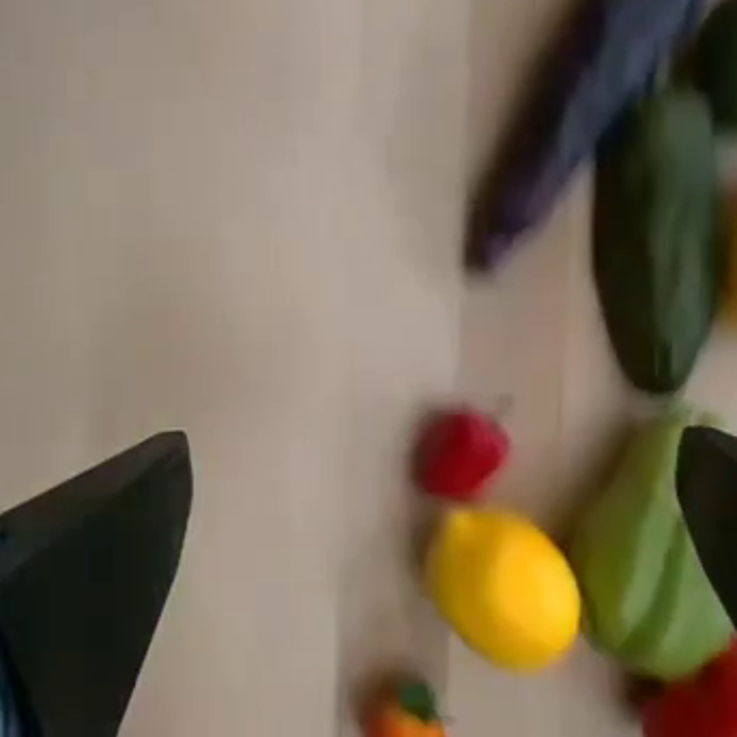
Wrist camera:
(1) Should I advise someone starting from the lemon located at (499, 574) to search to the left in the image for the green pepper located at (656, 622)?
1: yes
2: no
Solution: 2
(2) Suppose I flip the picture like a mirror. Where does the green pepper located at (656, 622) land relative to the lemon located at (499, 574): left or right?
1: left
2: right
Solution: 1
